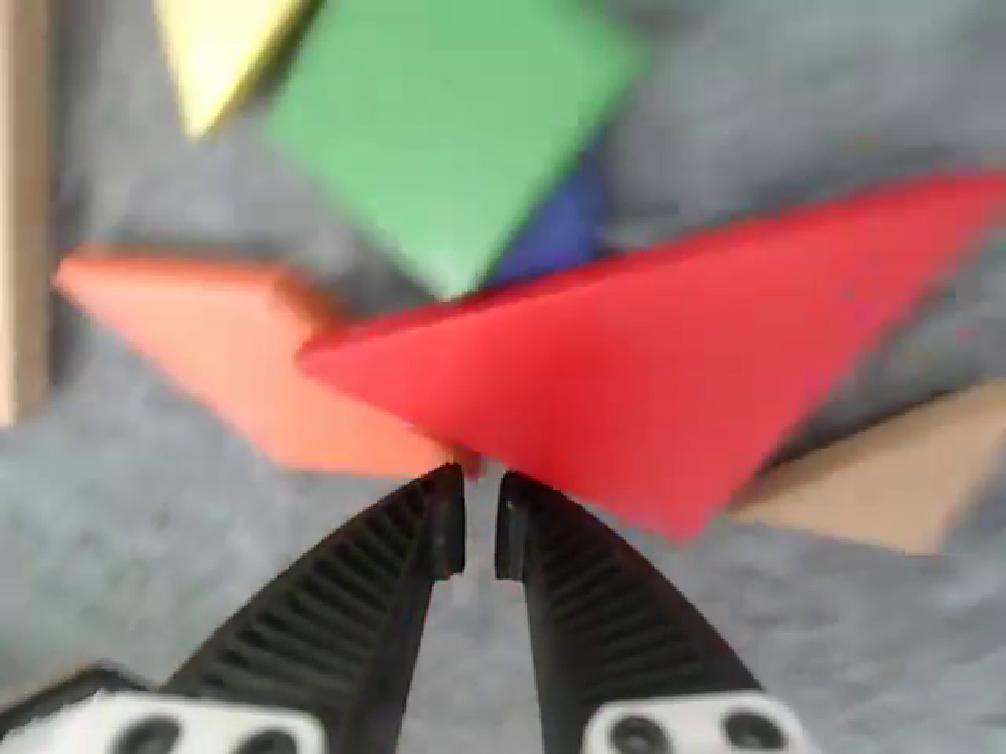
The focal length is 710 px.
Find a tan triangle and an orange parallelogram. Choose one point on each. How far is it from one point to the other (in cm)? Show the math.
Tan triangle: at (882, 478), depth ≈ 11.7 cm
Orange parallelogram: at (236, 360), depth ≈ 11.5 cm
Gap in the image plane ≈ 10.7 cm
Depth gap = 11.7 - 11.5 = 0.2 cm
Distance = √(gap in the image plane² + depth gap²) = √(10.7² + 0.2²) = 10.7 cm
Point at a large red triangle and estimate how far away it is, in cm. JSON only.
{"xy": [678, 369], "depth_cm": 10.2}
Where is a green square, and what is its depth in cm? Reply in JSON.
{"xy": [450, 132], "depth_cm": 9.4}
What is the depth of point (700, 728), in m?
0.074
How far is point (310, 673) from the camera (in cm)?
8.2
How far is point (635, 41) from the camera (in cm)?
9.3
